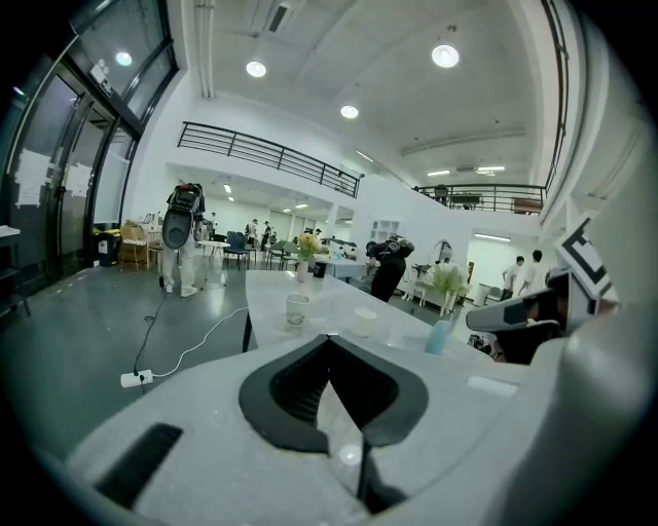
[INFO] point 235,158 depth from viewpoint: 138 in
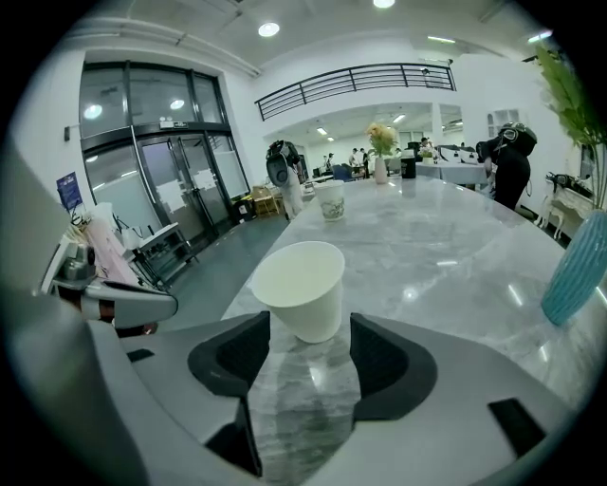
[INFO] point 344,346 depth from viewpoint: 4 in
